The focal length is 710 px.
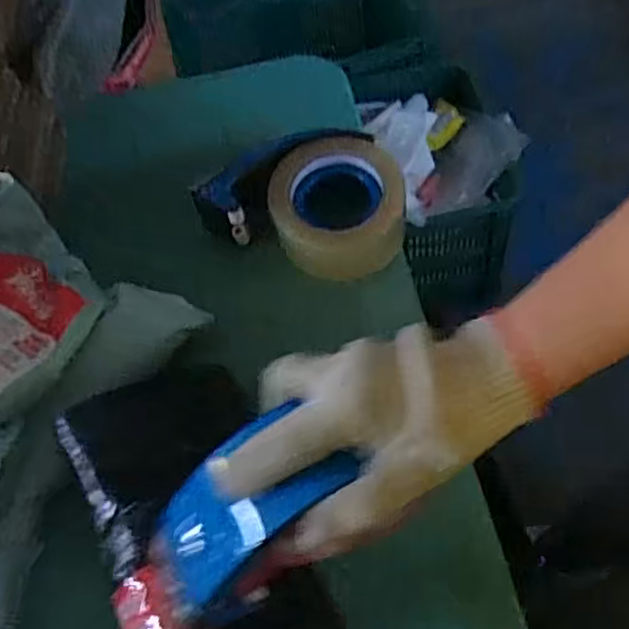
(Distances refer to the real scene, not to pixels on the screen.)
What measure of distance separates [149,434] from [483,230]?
0.76m

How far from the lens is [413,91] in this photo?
1272 mm

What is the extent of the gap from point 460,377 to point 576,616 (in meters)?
0.71

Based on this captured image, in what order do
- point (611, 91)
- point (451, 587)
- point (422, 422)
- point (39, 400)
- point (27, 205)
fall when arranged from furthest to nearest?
point (611, 91) > point (27, 205) > point (39, 400) > point (451, 587) > point (422, 422)

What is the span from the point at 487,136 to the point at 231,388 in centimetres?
82.3

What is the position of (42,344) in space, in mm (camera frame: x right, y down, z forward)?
(-189, 22, 518)

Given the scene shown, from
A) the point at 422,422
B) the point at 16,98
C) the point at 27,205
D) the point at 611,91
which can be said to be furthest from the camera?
the point at 611,91

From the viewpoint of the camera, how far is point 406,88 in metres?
1.27

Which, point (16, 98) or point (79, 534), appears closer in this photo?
point (79, 534)

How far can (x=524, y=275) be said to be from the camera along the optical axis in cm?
117.0

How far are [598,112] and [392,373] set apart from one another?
52.85 inches

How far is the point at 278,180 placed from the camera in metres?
0.59

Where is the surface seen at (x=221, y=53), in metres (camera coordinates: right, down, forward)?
(-0.194, -0.557, 1.561)

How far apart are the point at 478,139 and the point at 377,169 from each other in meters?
0.66

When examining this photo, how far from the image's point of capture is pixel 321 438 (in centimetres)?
33.0

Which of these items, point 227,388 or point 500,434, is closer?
point 500,434

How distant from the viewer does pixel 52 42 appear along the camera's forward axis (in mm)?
635

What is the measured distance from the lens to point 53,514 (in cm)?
52.7

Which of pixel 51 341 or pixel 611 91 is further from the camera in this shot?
pixel 611 91

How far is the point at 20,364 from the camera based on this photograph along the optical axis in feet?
1.65

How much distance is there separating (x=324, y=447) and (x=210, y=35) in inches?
54.16

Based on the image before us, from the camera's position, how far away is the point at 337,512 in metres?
0.32

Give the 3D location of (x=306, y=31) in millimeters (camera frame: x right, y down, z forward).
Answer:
(-12, -598, 1529)
